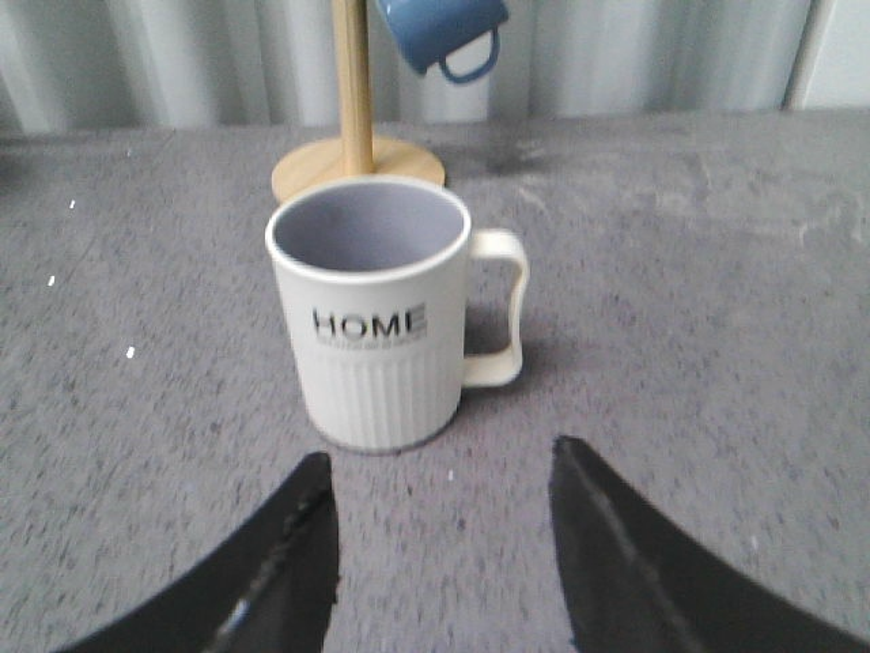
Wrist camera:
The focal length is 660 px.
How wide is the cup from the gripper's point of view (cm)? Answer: 10.1 centimetres.
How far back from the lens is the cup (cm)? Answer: 24.6 centimetres.
